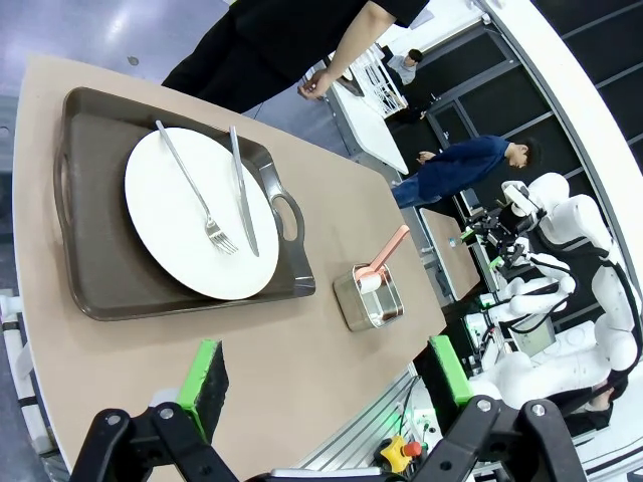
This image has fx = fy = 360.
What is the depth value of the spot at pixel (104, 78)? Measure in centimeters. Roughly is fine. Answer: 41
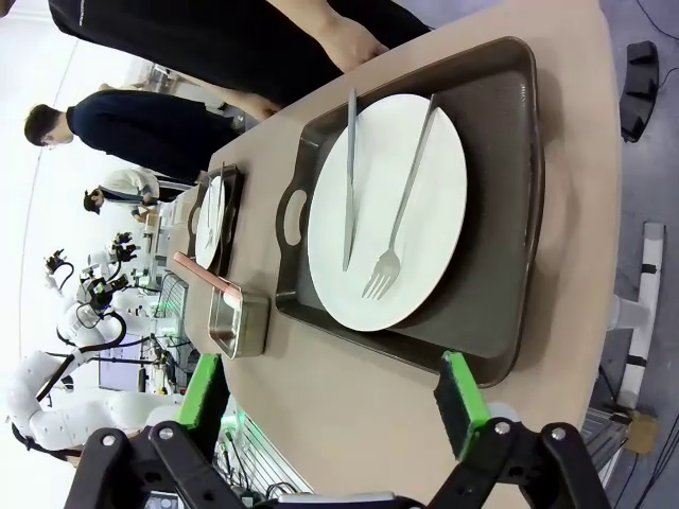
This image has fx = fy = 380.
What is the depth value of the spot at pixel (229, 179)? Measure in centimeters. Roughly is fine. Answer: 90
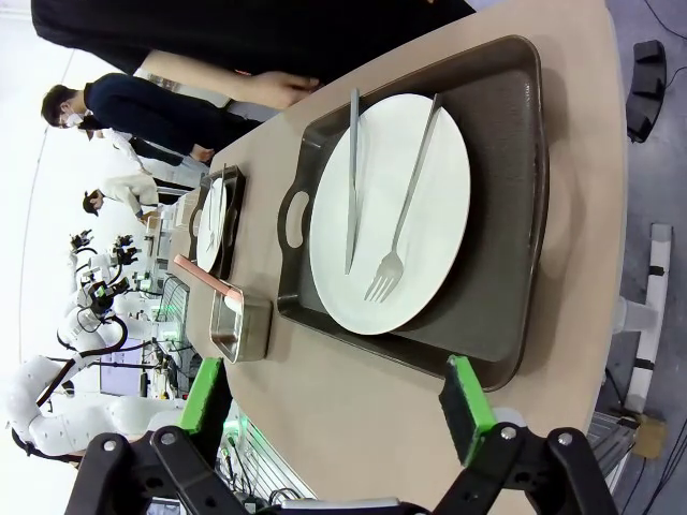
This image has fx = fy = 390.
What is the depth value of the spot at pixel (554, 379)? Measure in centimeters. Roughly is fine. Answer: 24
